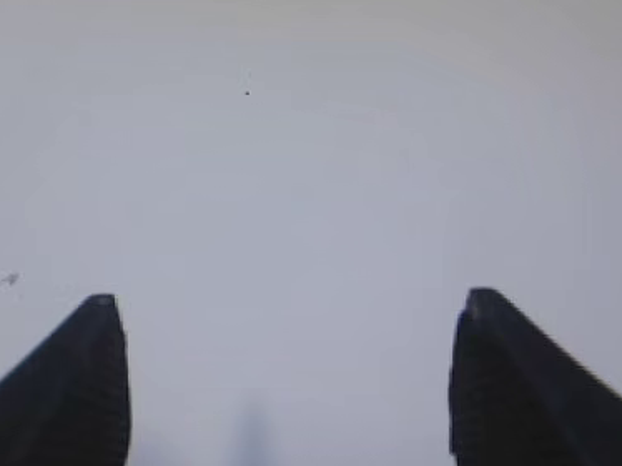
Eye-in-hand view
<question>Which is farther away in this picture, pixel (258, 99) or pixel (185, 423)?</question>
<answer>Pixel (258, 99)</answer>
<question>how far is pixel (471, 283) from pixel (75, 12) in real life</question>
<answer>26.0 centimeters</answer>
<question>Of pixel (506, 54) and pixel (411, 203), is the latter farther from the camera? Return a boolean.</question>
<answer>False</answer>
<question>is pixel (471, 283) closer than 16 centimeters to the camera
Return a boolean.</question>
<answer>False</answer>
